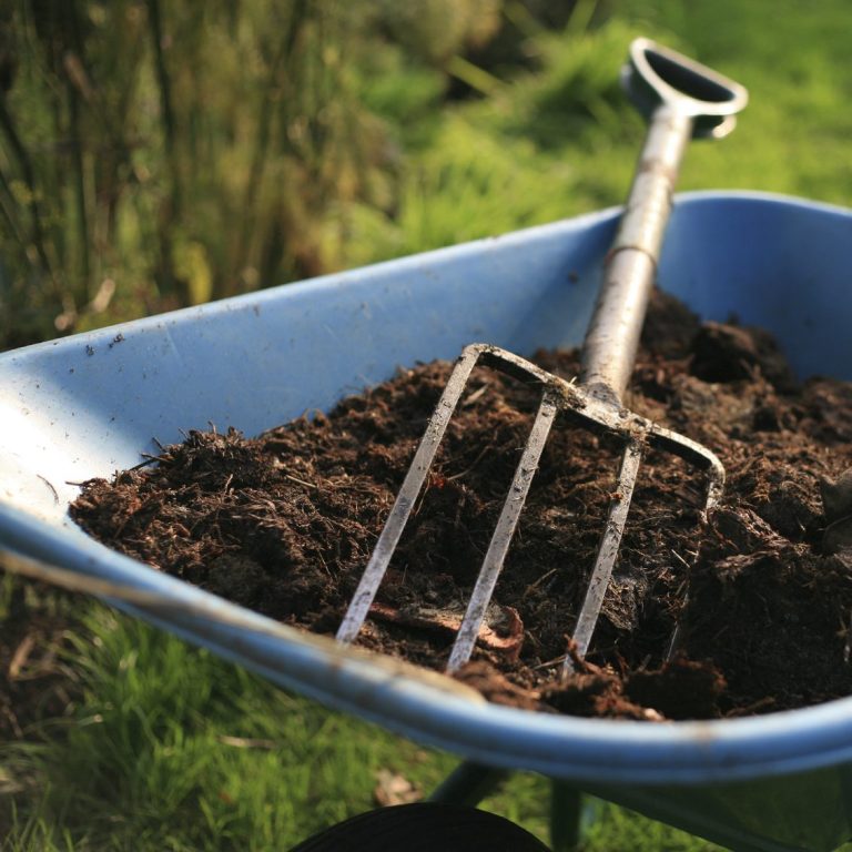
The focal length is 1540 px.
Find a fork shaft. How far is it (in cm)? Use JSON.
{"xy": [634, 260], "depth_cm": 149.1}
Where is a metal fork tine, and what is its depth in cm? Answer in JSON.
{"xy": [406, 497], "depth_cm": 114.8}
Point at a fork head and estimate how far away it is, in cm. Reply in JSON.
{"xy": [520, 486], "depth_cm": 117.6}
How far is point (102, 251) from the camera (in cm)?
192.4
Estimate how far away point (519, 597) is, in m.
1.181
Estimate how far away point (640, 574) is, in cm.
119.1
